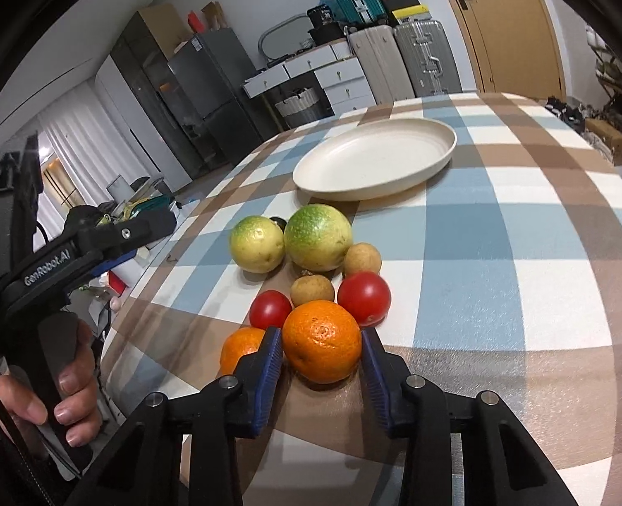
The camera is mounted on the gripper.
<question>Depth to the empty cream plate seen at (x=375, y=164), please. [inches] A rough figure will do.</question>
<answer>The empty cream plate seen at (x=375, y=164) sits about 11 inches away.</answer>
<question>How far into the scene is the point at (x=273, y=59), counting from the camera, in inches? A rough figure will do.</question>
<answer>73 inches from the camera.</answer>
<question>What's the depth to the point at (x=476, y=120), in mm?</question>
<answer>The point at (x=476, y=120) sits about 290 millimetres away.</answer>
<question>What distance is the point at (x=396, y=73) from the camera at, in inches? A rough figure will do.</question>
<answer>About 53 inches from the camera.</answer>
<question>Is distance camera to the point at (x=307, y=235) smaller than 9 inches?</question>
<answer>Yes.</answer>
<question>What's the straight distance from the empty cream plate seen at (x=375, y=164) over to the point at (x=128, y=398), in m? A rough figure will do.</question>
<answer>Straight line: 0.39 metres.</answer>
